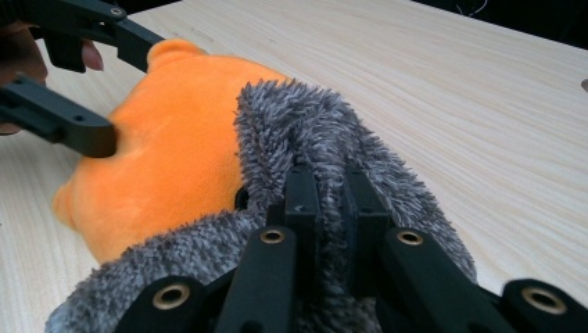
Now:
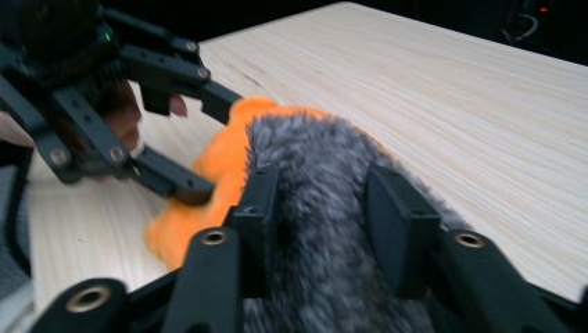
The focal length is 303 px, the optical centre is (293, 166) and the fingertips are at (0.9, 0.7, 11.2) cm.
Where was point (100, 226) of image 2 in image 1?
[15, 200]
